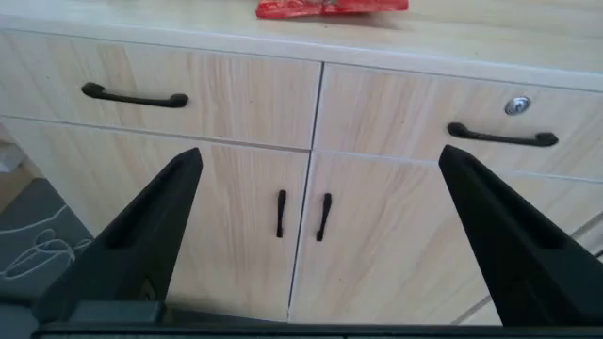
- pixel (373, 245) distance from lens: 25 in.
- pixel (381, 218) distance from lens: 22 in.
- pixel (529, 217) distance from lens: 3 in.
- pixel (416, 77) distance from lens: 13 in.
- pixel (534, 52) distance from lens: 14 in.
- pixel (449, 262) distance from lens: 27 in.
